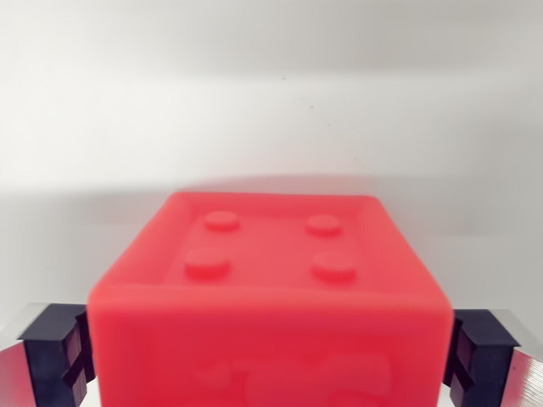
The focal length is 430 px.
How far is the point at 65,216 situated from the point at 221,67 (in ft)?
0.19

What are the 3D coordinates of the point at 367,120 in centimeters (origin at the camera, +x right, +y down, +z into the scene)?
(2.2, -2.1, 10.7)

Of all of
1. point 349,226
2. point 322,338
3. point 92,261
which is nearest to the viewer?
point 322,338

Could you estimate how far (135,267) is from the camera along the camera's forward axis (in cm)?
7.4

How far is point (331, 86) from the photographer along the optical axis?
0.343ft

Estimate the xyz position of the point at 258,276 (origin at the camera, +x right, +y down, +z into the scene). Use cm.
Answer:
(-0.3, 1.2, 7.4)

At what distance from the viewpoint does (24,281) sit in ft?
0.40

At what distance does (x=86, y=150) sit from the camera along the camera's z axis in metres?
0.11

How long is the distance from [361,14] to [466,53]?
2.6cm

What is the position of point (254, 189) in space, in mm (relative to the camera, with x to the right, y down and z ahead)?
(-6, -4, 112)

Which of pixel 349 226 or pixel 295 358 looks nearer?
pixel 295 358

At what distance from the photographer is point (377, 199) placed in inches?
4.34

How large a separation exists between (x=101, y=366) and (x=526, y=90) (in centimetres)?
10.9

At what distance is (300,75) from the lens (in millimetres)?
104

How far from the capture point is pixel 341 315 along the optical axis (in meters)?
0.07

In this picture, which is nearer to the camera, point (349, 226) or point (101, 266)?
point (349, 226)

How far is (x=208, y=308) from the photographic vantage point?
2.62 inches

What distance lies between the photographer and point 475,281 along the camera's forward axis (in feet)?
0.39

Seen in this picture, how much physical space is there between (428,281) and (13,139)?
4.09 inches

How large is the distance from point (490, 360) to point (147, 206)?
8.8 centimetres

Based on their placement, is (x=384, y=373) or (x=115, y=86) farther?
(x=115, y=86)

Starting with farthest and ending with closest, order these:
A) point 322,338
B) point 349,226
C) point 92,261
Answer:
1. point 92,261
2. point 349,226
3. point 322,338

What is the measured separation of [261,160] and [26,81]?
0.198 ft
